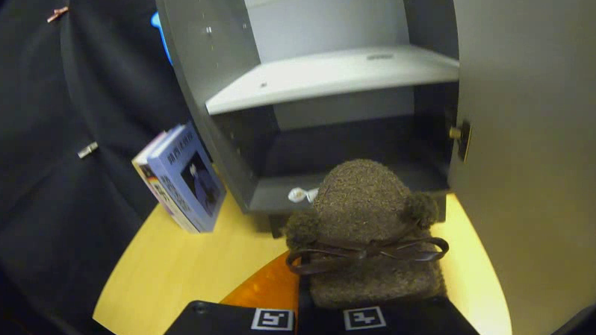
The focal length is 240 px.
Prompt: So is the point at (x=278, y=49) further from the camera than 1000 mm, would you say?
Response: no

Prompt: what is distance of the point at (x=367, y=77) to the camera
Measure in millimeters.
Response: The depth is 247 mm.

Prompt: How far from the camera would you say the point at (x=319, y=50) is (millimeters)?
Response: The camera is 456 mm from the point at (x=319, y=50).

